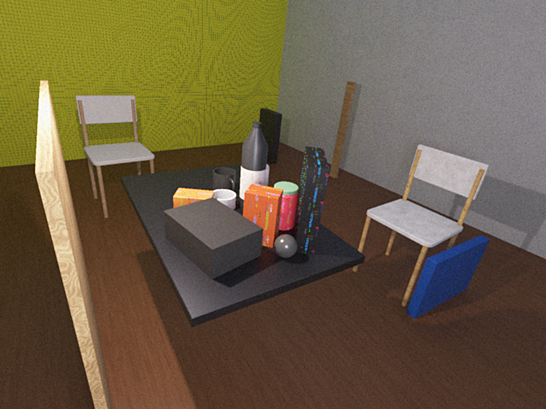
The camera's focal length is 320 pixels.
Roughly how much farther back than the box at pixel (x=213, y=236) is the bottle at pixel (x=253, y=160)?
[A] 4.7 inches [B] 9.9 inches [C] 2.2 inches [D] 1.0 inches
B
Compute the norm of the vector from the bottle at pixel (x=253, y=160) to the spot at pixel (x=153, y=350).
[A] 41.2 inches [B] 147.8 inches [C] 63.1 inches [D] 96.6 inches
A
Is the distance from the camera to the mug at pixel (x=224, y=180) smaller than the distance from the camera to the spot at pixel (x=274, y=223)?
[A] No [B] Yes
A
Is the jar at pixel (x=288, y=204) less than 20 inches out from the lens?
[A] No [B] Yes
A
